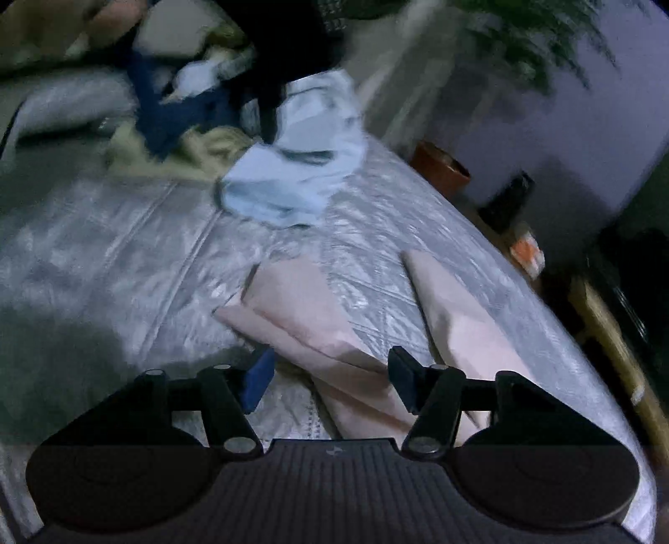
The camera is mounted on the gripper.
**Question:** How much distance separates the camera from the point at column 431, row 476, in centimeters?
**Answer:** Approximately 4.6 centimeters.

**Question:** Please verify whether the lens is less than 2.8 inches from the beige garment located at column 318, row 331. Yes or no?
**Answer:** No.

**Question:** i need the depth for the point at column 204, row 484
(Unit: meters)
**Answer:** Approximately 0.043 meters.

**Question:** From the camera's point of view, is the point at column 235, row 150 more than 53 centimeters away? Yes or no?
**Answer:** No.

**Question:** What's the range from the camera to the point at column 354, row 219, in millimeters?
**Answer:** Approximately 315 millimeters.

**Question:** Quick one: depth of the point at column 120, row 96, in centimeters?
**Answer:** Approximately 28.6 centimeters.

